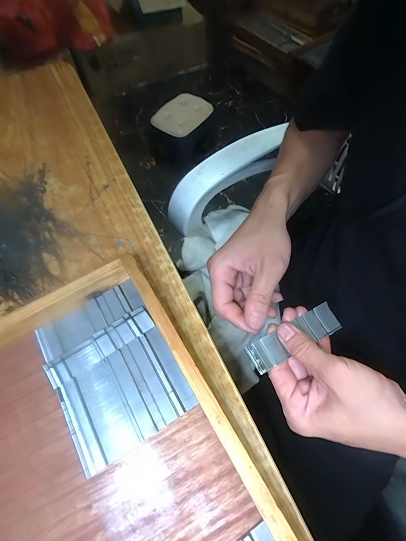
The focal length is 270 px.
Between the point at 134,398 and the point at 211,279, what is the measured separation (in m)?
0.130

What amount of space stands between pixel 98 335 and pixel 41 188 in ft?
0.719

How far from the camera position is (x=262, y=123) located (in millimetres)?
1518

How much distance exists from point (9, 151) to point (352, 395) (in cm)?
50.1

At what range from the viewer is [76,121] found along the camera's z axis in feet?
1.285

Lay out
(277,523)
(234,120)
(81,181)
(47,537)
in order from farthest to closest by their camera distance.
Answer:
1. (234,120)
2. (81,181)
3. (47,537)
4. (277,523)

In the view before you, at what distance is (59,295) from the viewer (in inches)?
9.88

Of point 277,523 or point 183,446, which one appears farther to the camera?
point 183,446

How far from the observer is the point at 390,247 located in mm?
276

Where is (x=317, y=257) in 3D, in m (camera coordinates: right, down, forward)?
(0.152, -0.018, 0.361)

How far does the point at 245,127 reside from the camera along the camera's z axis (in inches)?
59.82

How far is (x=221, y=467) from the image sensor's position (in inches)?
8.48

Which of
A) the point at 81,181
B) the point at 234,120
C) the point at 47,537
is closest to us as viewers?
the point at 47,537

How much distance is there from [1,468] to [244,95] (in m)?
1.849

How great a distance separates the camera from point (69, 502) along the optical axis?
20.7 centimetres

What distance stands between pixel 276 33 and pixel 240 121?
0.561 meters

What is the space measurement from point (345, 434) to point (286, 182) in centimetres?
25.2

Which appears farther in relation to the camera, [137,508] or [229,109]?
[229,109]

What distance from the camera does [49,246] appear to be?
12.11 inches

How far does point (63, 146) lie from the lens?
37.8 centimetres

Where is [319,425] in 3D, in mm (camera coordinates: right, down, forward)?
(96, 128, 224)

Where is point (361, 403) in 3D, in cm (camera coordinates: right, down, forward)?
(12.0, 10.1, 20.7)

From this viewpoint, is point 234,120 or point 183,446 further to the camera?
point 234,120
